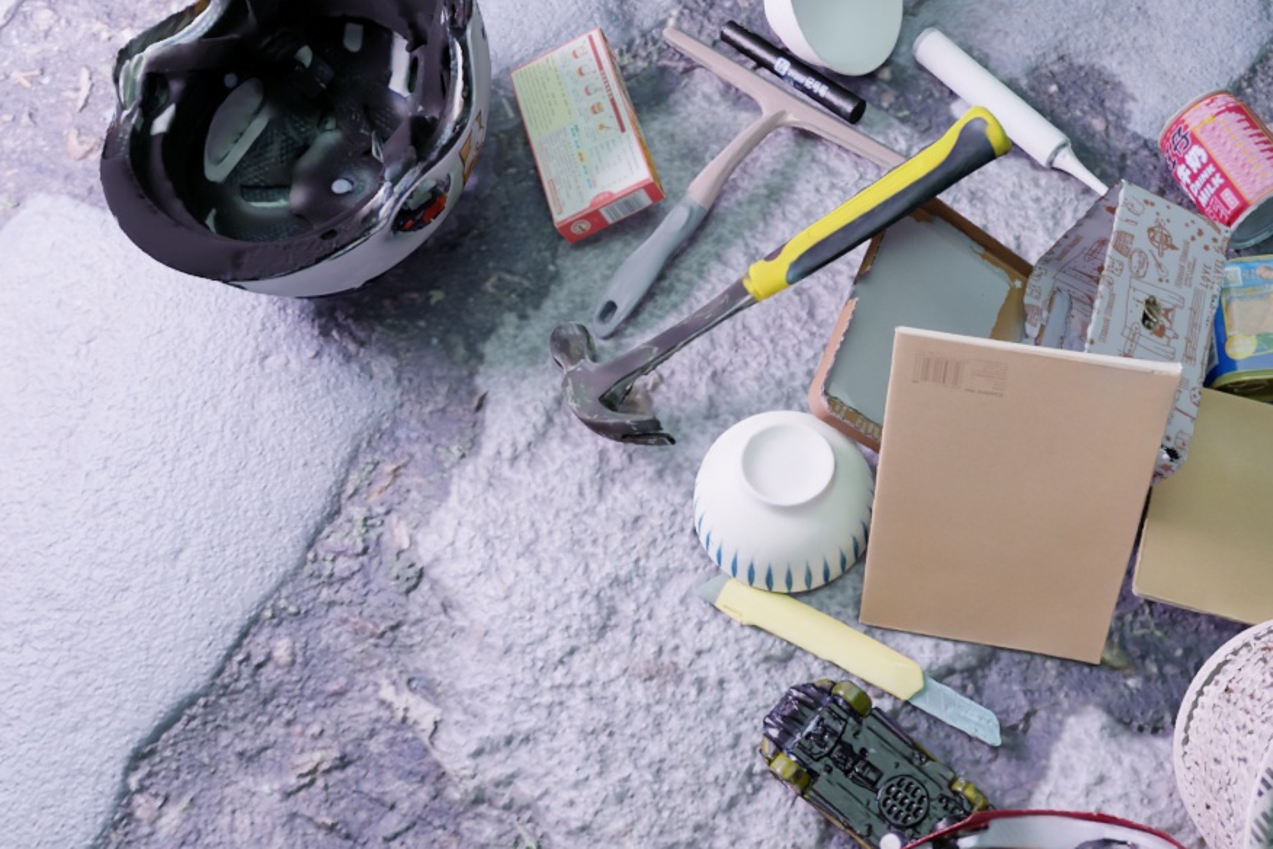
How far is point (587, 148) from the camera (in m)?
0.939
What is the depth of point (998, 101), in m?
0.948
